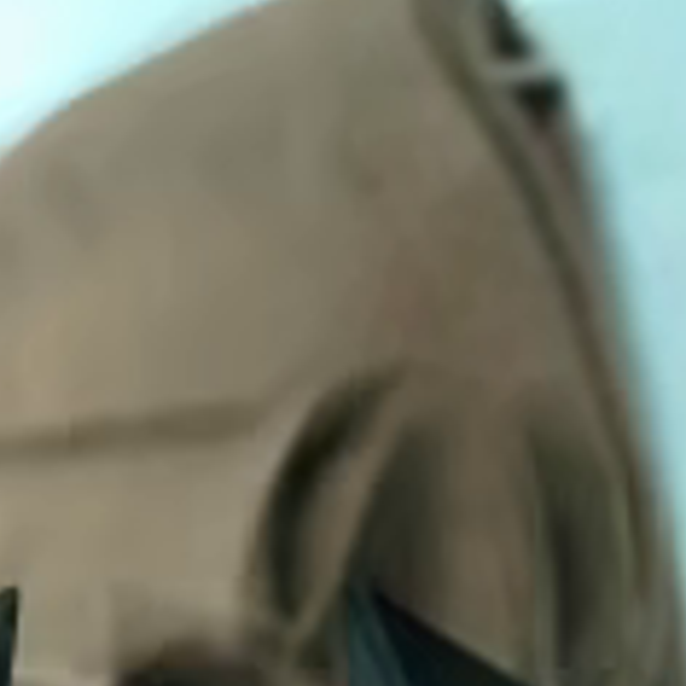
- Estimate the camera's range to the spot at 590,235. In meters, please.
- Around 0.185 meters.
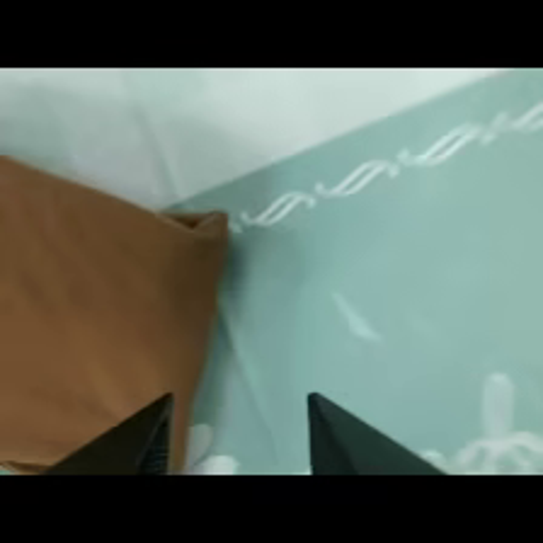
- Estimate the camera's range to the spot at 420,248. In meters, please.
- Around 0.226 meters.
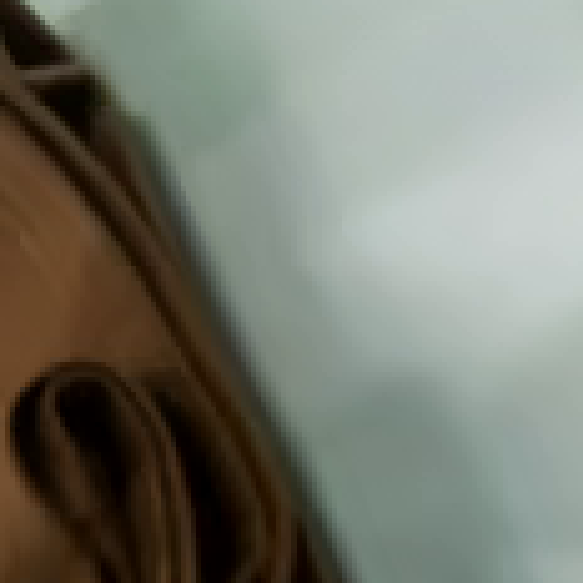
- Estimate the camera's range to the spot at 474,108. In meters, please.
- Around 0.148 meters.
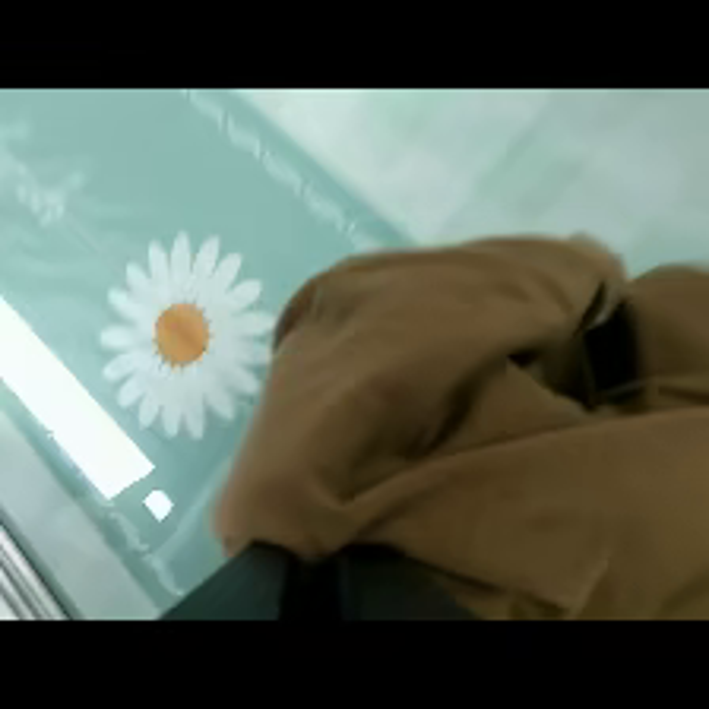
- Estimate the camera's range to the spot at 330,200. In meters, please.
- Around 0.415 meters.
